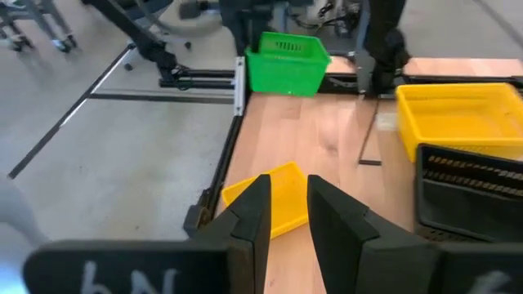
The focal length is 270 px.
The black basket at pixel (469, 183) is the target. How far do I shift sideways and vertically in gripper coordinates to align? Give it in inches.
10.1 in to the right, 4.3 in down.
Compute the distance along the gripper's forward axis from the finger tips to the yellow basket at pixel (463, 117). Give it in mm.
Roughly 315 mm.
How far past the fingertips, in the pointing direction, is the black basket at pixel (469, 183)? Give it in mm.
Roughly 204 mm.
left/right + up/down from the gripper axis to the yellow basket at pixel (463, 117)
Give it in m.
0.314 m to the right, 0.049 m down.
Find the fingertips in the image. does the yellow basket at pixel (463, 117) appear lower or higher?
Higher.
